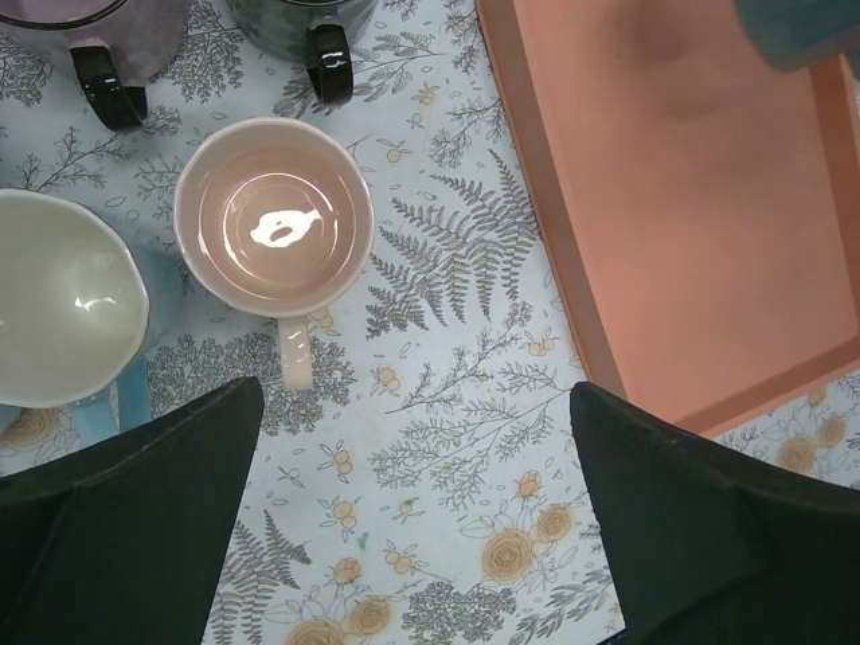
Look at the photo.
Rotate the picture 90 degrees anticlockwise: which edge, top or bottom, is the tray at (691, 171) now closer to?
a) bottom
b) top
b) top
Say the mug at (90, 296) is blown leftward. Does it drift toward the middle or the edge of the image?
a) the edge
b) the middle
a) the edge
